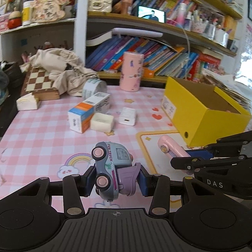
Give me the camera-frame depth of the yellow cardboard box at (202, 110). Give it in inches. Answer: 11.6
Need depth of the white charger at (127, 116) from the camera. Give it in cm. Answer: 39.5
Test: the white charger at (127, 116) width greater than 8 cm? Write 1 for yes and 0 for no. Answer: 0
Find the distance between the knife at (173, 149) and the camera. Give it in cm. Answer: 20.6
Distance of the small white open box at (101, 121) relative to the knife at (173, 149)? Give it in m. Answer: 0.203
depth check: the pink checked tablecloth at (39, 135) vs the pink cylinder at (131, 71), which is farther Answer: pink cylinder
